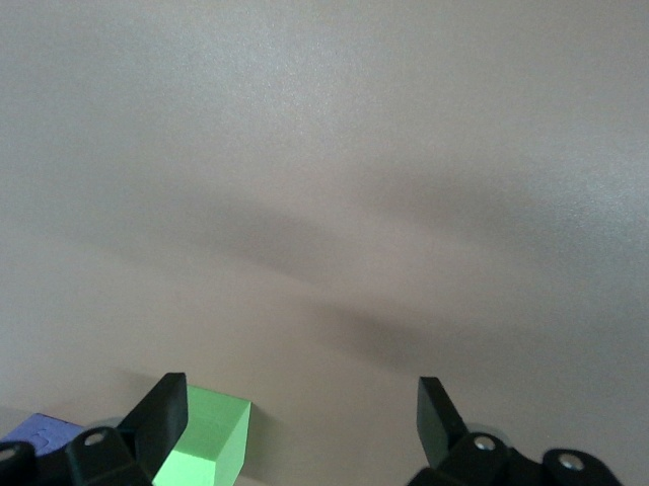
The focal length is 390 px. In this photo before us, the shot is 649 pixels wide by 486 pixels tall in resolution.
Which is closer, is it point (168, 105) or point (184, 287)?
point (168, 105)

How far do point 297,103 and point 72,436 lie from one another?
1.059 feet

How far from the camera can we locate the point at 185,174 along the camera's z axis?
25.3 centimetres

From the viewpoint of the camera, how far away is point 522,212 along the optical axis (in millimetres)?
225

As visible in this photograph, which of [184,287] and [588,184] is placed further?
[184,287]

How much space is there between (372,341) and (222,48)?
0.670 ft

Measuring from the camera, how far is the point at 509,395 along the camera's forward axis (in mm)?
255

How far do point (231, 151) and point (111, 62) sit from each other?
93 mm

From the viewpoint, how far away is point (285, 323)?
269 mm

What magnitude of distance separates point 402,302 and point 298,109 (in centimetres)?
13.4

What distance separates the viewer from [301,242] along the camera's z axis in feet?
0.825

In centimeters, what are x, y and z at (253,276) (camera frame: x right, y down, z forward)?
(-5.0, 2.0, 26.4)

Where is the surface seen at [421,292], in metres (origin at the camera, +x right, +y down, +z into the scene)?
(0.059, 0.028, 0.247)

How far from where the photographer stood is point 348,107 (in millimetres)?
225

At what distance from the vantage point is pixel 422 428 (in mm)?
144

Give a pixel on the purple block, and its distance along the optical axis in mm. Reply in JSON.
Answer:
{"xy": [41, 430], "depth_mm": 322}

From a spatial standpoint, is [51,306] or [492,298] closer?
[492,298]

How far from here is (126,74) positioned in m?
0.242
